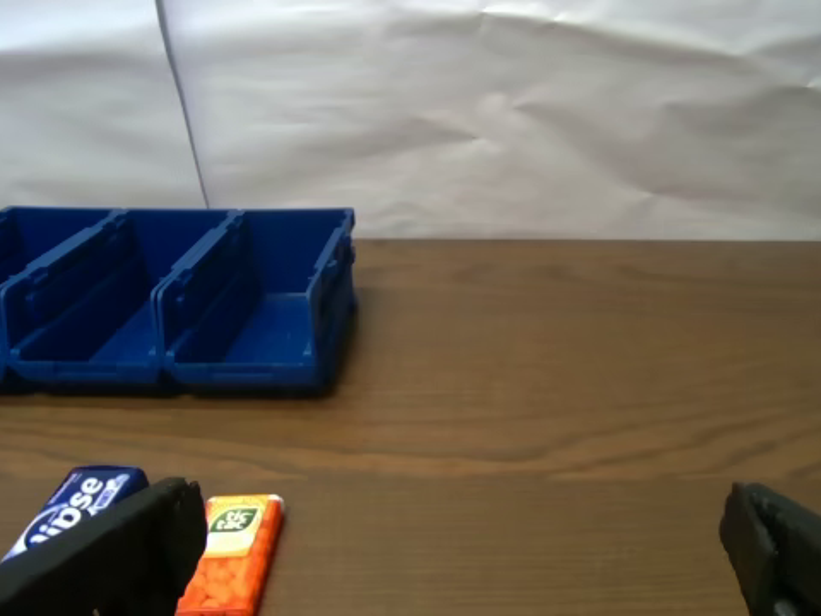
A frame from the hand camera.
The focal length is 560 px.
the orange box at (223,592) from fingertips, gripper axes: 0.11 m to the left, 0.15 m down, 0.08 m forward.
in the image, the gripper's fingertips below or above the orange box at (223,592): Above.
